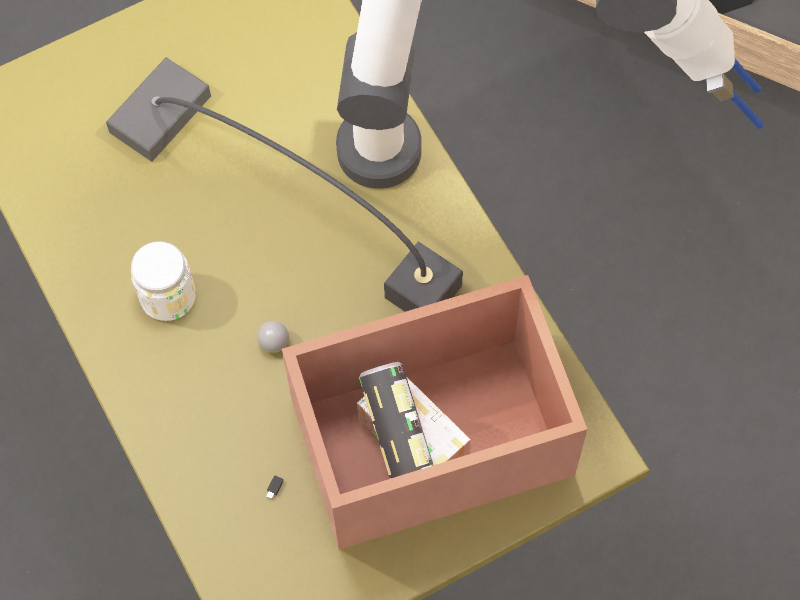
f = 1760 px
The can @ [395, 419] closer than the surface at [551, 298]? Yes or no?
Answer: Yes
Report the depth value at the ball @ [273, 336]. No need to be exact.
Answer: Approximately 2.2 meters
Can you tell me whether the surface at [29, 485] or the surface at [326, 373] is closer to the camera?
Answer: The surface at [326, 373]
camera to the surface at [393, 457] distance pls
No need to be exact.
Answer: Approximately 2.0 meters
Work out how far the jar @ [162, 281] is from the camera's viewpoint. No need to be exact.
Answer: Approximately 2.1 meters
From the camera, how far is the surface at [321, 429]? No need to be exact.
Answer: Approximately 2.2 meters
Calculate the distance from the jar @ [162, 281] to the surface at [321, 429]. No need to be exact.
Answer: Approximately 0.3 meters
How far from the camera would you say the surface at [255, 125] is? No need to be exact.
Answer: Approximately 2.3 meters
